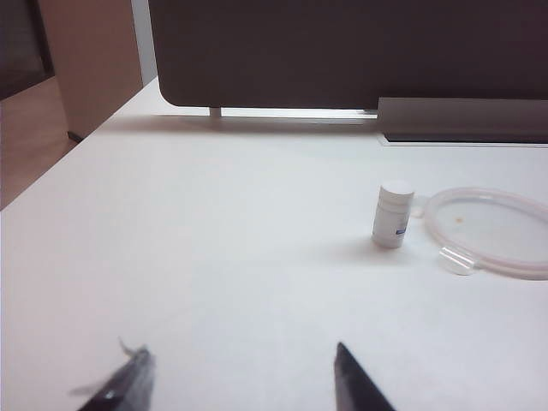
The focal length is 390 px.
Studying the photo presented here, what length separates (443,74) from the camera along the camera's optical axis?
735 millimetres

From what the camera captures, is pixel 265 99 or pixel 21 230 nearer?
pixel 21 230

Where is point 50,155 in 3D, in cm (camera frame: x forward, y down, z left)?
(251.2, -32.9, 148.6)

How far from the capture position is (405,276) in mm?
365

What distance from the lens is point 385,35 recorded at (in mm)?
693

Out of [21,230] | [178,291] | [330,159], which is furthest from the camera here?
[330,159]

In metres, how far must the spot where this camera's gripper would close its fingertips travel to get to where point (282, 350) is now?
0.21

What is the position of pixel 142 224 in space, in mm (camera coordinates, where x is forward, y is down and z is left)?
(432, 20, 154)

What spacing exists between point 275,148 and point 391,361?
0.43 metres

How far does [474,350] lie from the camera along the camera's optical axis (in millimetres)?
292

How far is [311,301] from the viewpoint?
33.3cm

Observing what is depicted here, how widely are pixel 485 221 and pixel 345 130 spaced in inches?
13.45

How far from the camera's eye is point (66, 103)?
2567 millimetres

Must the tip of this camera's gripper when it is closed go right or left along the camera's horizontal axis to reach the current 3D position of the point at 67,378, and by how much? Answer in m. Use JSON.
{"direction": "left", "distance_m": 0.136}

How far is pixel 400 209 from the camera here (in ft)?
1.25

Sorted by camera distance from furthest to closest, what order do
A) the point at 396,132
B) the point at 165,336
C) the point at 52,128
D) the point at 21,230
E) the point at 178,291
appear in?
the point at 52,128 > the point at 396,132 > the point at 21,230 > the point at 178,291 > the point at 165,336

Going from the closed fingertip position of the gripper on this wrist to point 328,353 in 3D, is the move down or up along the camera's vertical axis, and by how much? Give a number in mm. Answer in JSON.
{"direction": "down", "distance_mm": 70}

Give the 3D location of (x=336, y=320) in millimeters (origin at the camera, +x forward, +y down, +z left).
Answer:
(314, 92, -44)

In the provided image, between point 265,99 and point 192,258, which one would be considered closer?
point 192,258

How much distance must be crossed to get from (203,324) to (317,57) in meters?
0.56

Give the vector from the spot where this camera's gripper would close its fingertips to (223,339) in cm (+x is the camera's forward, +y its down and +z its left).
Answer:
(20.1, 6.3, 3.4)

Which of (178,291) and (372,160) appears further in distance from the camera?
(372,160)

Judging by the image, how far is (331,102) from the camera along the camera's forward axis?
756 mm

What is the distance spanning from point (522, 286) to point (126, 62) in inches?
79.68

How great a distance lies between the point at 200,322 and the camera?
31.1 cm

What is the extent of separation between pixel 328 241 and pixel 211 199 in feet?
0.54

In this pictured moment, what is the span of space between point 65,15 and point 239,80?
193.6 centimetres
